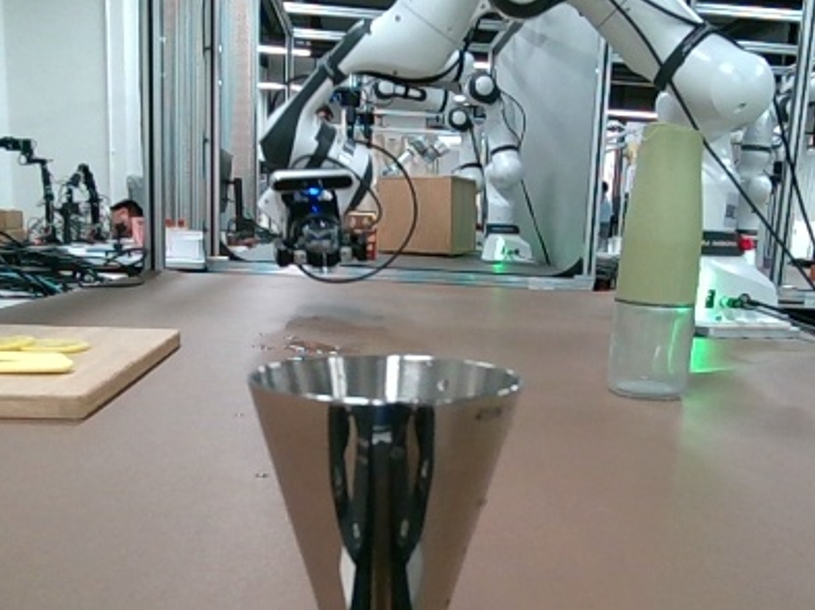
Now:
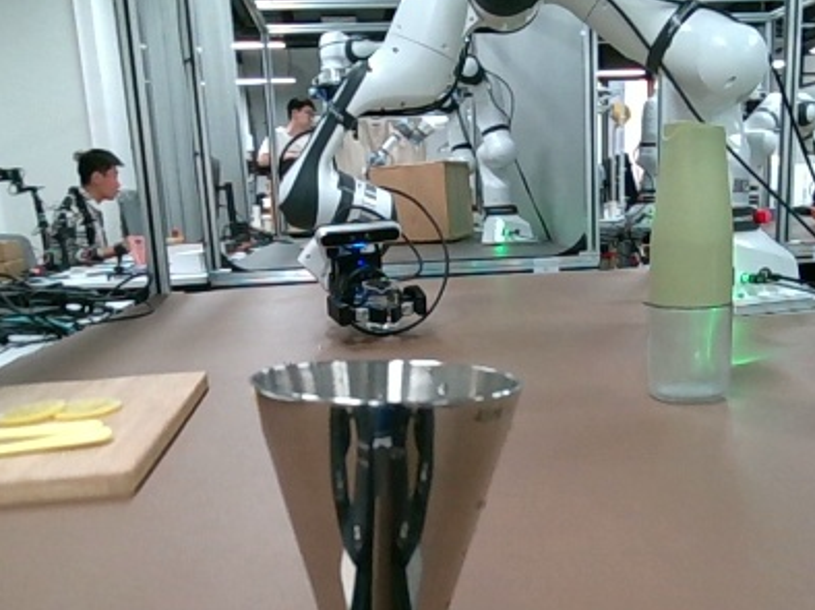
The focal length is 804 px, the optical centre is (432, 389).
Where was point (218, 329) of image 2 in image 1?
[202, 302]
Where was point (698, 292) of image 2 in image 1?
[662, 290]
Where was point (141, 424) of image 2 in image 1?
[104, 363]
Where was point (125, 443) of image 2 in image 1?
[83, 375]
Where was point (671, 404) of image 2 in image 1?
[628, 397]
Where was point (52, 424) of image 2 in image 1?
[16, 353]
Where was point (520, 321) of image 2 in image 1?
[500, 323]
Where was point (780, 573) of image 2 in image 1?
[693, 532]
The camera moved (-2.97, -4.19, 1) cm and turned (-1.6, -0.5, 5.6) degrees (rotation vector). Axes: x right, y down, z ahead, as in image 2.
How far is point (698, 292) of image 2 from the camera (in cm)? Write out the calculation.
Same point in image 1: (662, 290)
Lens distortion: small
With the camera's turn undone = (662, 290) rotated by (1.6, 0.5, -5.6) degrees = (659, 244)
Parallax in y = 244 - 292 = -48 px
Pixels from centre = 244 - 389 = -145 px
Depth = (focal length * move down - pixels from centre * move ahead) / parallax = (804 * (-4.19) - (-145) * 1) / (-48) = (-3368.76 - (-145)) / (-48) = -3223.76 / (-48) = 67.2 cm
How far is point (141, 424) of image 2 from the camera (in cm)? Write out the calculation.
Same point in image 1: (104, 363)
Lens distortion: small
With the camera's turn undone = (104, 363) rotated by (1.6, 0.5, -5.6) degrees = (110, 372)
Parallax in y = 372 - 424 = -52 px
Pixels from centre = 372 - 389 = -17 px
Depth = (focal length * move down - pixels from centre * move ahead) / parallax = (804 * (-4.19) - (-17) * 1) / (-52) = (-3368.76 - (-17)) / (-52) = -3351.76 / (-52) = 64.5 cm
